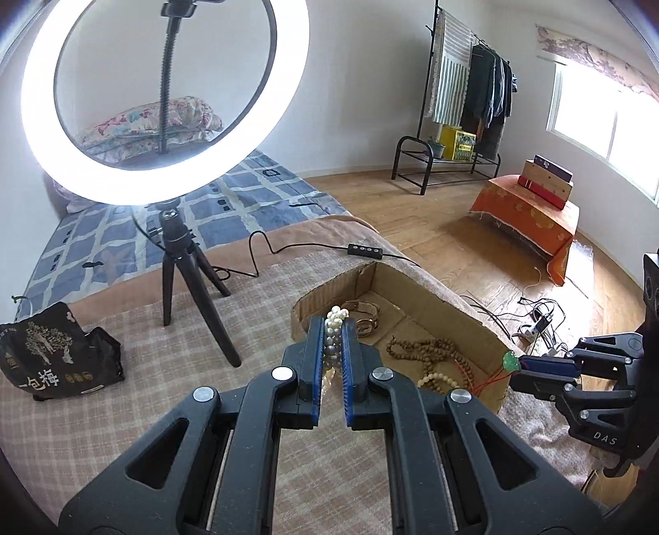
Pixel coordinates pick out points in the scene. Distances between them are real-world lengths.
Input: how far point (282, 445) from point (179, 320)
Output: 0.236 m
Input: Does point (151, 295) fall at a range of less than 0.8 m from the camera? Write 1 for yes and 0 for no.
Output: 1
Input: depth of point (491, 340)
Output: 0.272 m
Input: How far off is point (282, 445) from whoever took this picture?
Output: 0.213 m
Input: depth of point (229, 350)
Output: 0.286 m
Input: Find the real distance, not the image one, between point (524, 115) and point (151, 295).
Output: 3.266 m
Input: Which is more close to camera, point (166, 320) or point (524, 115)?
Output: point (166, 320)
